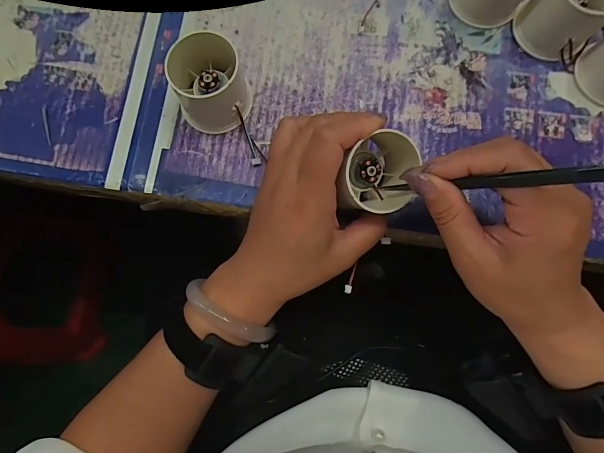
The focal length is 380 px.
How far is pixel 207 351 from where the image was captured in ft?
0.813

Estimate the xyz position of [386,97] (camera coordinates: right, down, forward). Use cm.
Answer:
(6.5, -10.1, 30.5)

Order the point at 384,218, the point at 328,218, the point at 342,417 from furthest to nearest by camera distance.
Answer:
the point at 342,417 → the point at 384,218 → the point at 328,218

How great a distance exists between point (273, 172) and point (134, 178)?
119 mm

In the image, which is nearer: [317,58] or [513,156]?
[513,156]

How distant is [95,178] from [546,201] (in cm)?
29.6

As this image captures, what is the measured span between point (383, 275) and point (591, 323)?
0.164 meters

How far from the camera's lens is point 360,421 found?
288 mm

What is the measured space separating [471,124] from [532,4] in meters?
0.102

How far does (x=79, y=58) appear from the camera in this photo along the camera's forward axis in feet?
1.002

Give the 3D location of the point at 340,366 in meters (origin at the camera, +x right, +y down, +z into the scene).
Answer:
(0.033, 0.126, 0.348)

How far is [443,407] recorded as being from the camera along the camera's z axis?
0.955 ft

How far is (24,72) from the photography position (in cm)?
30.2

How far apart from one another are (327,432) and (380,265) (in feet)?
0.501

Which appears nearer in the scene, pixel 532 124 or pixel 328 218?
pixel 328 218

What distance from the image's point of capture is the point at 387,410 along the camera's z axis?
28.8cm

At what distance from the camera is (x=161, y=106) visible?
0.300 meters

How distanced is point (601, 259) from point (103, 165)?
1.234 feet

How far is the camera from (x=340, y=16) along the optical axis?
0.319 metres

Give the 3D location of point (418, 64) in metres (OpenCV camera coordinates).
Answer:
(0.092, -0.129, 0.311)

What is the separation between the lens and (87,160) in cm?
29.0

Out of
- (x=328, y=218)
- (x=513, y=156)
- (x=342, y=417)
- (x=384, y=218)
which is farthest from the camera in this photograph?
(x=342, y=417)

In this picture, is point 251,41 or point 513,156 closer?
point 513,156
